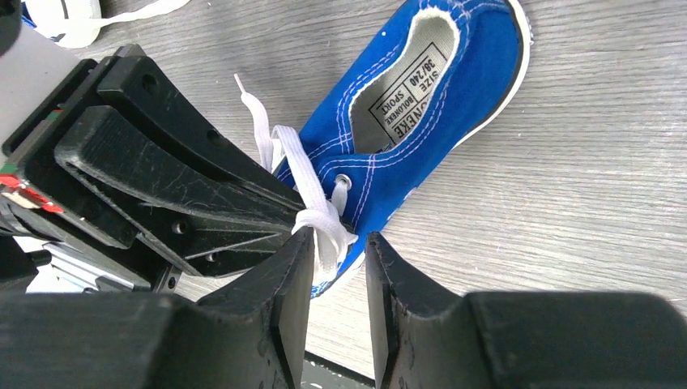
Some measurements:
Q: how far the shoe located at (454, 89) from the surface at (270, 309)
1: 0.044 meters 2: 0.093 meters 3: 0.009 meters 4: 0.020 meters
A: 2
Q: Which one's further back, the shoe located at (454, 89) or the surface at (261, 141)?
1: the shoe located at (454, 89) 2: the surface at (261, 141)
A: 2
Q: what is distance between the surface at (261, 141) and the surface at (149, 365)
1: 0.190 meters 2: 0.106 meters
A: 1
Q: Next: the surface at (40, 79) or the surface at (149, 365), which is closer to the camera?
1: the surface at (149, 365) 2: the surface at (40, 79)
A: 1
